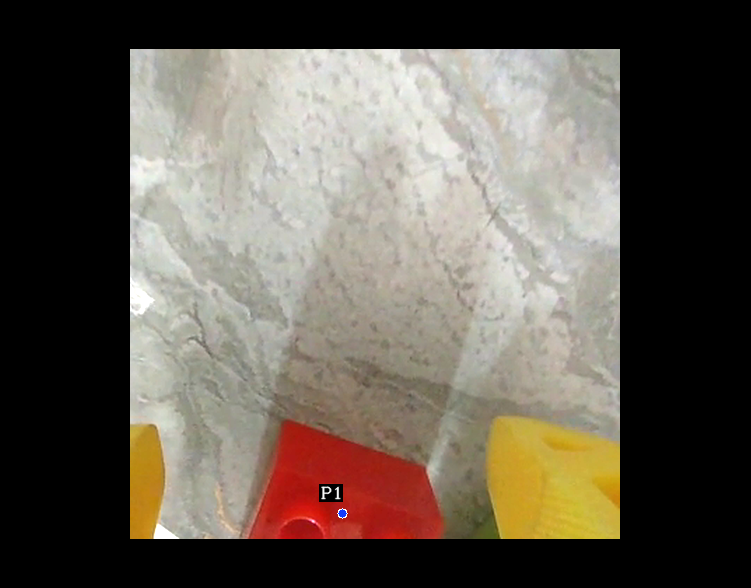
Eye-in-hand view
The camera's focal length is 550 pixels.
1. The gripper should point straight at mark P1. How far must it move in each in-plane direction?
Right 0.1in; down 0.4in.
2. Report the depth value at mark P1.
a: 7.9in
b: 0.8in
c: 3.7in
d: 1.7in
c: 3.7in
